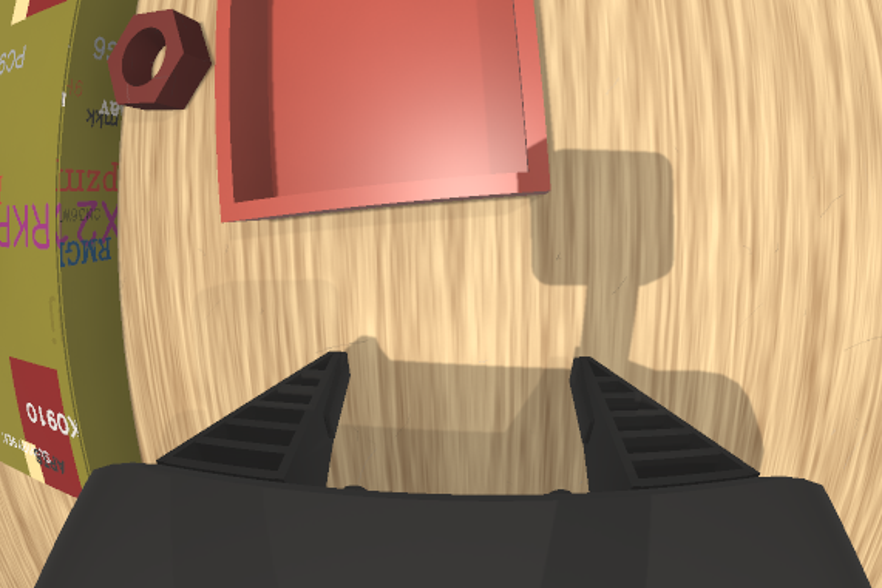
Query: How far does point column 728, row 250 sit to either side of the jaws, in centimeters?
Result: Right: 8.1 centimeters
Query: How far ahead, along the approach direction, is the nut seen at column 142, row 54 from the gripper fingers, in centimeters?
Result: Approx. 6.0 centimeters
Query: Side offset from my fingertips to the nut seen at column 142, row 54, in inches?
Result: Left: 4.4 inches
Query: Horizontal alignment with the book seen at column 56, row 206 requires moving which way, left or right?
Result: Left
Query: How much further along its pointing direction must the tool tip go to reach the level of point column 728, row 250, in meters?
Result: Approx. 0.020 meters
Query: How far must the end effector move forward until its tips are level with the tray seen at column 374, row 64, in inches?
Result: Approx. 1.9 inches
